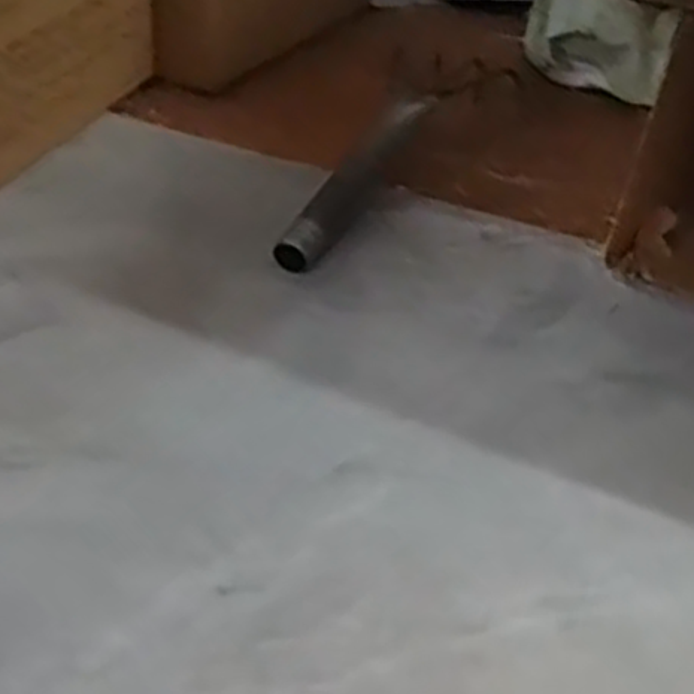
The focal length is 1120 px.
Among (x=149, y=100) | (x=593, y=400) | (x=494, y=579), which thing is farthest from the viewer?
(x=149, y=100)

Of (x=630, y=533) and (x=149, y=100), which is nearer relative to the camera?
(x=630, y=533)

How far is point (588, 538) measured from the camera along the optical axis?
0.54 m

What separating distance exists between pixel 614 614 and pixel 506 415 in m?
0.14

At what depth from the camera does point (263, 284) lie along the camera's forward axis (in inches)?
27.82

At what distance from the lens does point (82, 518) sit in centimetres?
54.8

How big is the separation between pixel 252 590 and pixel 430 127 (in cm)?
47.3

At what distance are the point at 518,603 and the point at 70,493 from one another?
0.711 ft

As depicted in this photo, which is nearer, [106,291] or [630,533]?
[630,533]

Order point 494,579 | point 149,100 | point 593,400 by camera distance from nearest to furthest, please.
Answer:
point 494,579, point 593,400, point 149,100

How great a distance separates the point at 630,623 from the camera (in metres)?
0.50

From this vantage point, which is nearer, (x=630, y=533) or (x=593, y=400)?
(x=630, y=533)

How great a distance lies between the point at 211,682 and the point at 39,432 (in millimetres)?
173

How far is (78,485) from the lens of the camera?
56.3cm

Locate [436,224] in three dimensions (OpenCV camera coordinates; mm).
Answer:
(62, -84, 765)

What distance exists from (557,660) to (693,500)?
0.397 feet

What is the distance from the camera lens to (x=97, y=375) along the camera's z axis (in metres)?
0.63

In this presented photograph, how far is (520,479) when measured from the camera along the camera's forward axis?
577mm

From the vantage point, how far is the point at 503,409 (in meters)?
0.62

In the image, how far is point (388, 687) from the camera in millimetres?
480

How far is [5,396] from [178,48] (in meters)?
0.43

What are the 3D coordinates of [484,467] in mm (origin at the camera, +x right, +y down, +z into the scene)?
(72, 61, 584)

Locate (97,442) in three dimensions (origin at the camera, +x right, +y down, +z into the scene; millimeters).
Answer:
(-123, 46, 588)
